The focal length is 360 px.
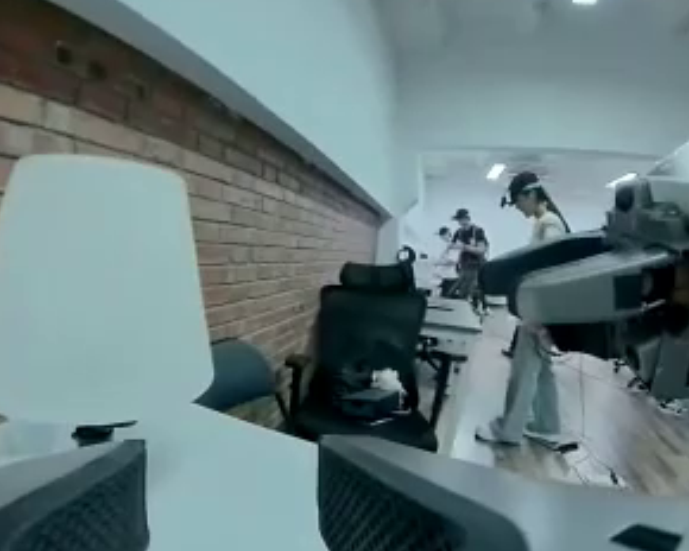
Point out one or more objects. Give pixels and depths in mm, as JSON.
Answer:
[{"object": "lamp", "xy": [84, 290], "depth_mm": 185}]

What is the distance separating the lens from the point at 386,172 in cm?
279.4

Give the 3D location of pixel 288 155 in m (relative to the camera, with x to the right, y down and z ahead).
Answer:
(-0.201, -0.468, 1.352)

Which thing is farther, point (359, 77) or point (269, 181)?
point (359, 77)

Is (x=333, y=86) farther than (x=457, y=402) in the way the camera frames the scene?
No

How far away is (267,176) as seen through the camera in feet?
3.914

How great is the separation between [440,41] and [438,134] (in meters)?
0.890

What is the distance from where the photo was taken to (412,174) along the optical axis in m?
3.507

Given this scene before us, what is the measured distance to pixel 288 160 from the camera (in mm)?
1356

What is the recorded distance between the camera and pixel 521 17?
2.868 m

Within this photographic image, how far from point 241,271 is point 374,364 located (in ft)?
2.700

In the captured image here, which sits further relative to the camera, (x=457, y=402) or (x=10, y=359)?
(x=457, y=402)

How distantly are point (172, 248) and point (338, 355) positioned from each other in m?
1.476

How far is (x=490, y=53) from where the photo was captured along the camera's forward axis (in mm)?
3212

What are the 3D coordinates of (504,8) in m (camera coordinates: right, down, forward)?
(1.533, -2.237, 2.756)

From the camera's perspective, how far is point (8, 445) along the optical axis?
1.057ft

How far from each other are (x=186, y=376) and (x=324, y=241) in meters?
1.668

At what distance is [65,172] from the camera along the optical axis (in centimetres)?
18.4
